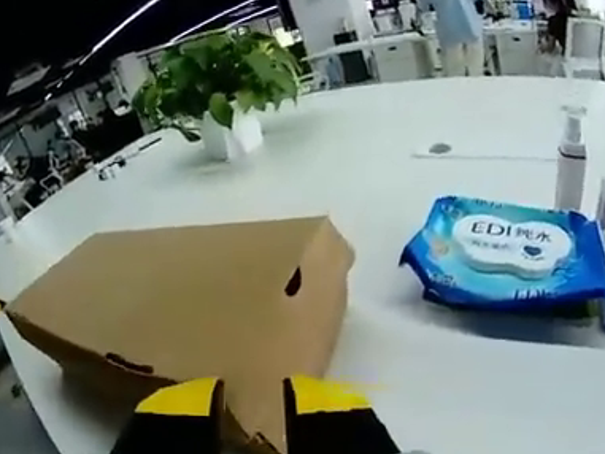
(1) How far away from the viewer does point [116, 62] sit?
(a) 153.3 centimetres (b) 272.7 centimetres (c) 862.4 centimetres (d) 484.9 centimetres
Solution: (d)
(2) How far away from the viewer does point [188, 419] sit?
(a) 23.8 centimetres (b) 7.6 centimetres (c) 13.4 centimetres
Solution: (b)
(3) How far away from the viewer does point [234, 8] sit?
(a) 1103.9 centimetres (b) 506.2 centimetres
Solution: (b)
